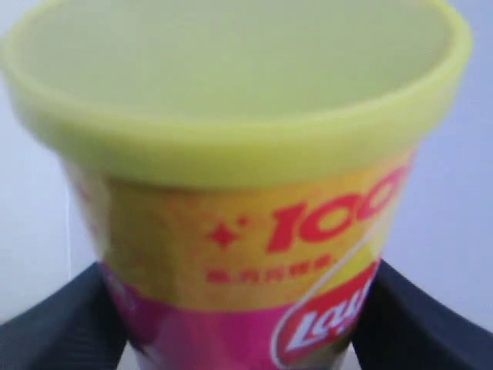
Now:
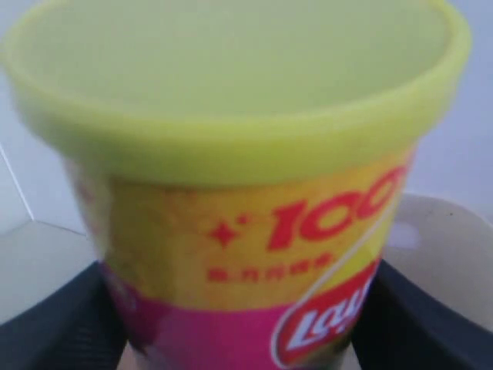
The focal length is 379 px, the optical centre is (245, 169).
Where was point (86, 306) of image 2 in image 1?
on the gripper
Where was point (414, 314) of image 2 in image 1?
on the gripper
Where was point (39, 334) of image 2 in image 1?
on the gripper
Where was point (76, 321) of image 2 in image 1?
on the gripper
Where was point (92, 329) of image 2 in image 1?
on the gripper
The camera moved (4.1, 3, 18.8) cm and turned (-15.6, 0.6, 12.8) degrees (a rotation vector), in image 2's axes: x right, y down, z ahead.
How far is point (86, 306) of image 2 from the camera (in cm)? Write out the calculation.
Same point in image 1: it moves with the camera, so can't triangulate
Depth ≈ 7.8 cm
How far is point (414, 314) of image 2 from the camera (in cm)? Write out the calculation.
Same point in image 1: it moves with the camera, so can't triangulate
Depth ≈ 7.3 cm
